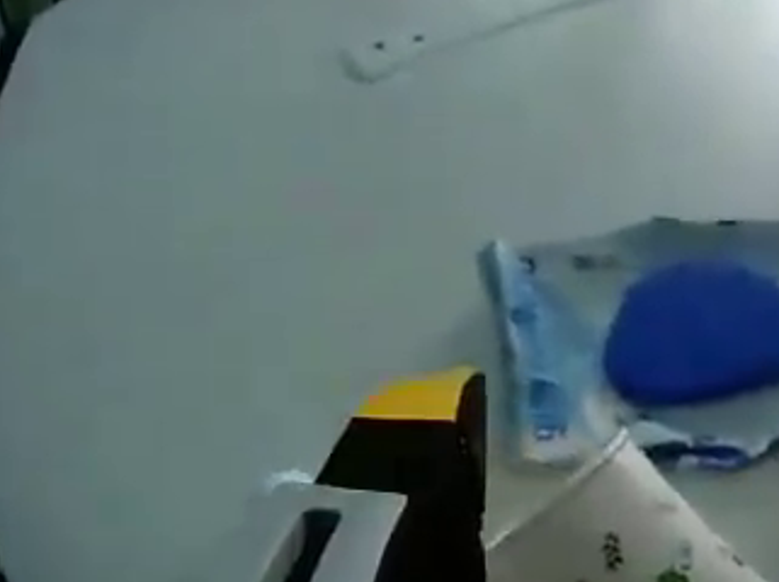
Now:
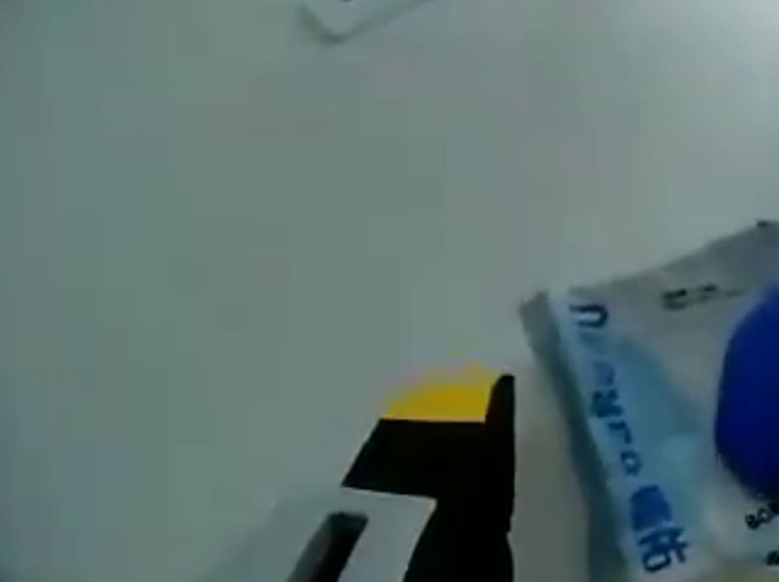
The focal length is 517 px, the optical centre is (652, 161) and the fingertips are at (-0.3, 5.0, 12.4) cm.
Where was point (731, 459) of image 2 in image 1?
[614, 376]
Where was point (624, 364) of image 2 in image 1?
[542, 300]
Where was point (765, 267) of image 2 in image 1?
[658, 251]
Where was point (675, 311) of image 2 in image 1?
[584, 271]
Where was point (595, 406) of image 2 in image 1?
[514, 315]
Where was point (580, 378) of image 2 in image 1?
[507, 294]
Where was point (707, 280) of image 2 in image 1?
[607, 252]
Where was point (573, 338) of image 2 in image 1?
[507, 275]
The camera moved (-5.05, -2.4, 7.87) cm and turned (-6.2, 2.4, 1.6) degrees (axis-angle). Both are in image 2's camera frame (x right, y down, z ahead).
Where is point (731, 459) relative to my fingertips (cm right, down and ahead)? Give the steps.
In image 1: (614, 376)
Lens distortion: too large to triangulate
Depth ≈ 14.4 cm
Right of the camera ≈ 2.5 cm
Down from the camera ≈ 9.5 cm
From the fingertips = (right, down, depth) - fingertips = (2.5, 9.5, 14.4) - (-0.3, 5.0, 12.4) = (2.8, 4.5, 2.0) cm
Is that point where the fingertips would close? no
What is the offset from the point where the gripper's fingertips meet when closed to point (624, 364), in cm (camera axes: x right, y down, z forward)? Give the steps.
In image 1: (542, 300)
Lens distortion: small
With the camera's turn undone = (542, 300) rotated by (6.2, -2.4, -1.6) degrees = (525, 246)
Disparity in y = 246 - 364 = -118 px
Pixels from centre = 246 - 161 = 85 px
Depth = (focal length * move down - pixels from centre * move ahead) / disparity = (517 * (-2.4) - 85 * 7.87) / (-118) = (-1240.8 - 668.95) / (-118) = -1909.75 / (-118) = 16.2 cm
Right of the camera ≈ -0.9 cm
Down from the camera ≈ 6.8 cm
From the fingertips = (right, down, depth) - fingertips = (-0.9, 6.8, 16.2) - (-0.3, 5.0, 12.4) = (-0.6, 1.8, 3.8) cm
Is that point where the fingertips would close? no
